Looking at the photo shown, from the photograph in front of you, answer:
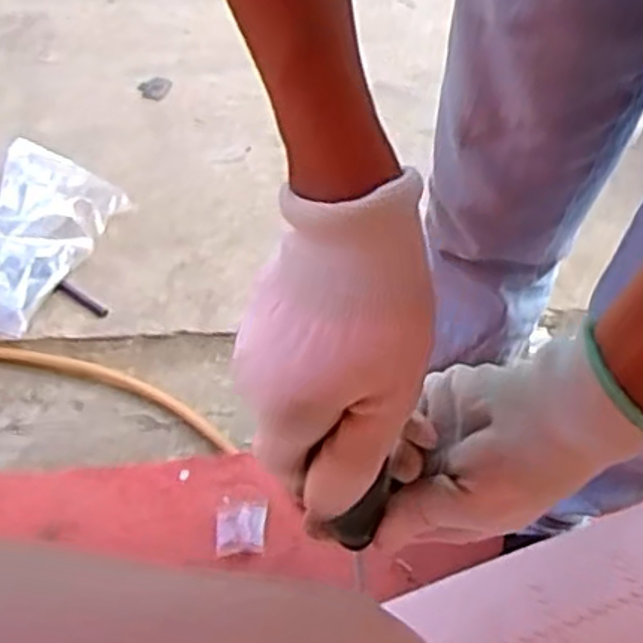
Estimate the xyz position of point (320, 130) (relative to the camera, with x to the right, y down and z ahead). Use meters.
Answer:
(0.001, -0.061, 0.280)

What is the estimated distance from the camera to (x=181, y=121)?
4.852ft

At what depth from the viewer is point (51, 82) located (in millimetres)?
1539

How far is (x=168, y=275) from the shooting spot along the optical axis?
49.42 inches

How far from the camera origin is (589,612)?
51.6 cm

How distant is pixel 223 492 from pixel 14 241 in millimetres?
526

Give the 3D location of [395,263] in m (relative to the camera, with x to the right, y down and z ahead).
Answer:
(0.026, -0.020, 0.296)

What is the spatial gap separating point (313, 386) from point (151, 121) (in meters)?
1.259

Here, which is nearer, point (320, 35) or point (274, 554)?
point (320, 35)

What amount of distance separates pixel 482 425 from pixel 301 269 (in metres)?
0.121

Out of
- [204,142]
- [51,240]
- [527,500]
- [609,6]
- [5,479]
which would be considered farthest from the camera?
[204,142]

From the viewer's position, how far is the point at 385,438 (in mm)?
311

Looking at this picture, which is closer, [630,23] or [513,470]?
[513,470]

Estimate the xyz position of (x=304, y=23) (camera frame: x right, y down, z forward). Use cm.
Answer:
(-0.4, -9.5, 27.9)

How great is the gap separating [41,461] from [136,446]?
112 mm

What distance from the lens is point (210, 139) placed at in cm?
145.7

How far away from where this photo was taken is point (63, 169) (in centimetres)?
135.3

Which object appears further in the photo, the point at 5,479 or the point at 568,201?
the point at 5,479

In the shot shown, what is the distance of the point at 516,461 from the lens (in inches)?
13.71

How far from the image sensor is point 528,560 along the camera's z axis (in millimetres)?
555

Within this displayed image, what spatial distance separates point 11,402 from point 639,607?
0.860 meters

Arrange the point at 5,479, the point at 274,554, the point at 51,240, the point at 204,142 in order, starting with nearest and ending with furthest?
the point at 274,554 → the point at 5,479 → the point at 51,240 → the point at 204,142

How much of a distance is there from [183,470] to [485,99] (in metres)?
0.616
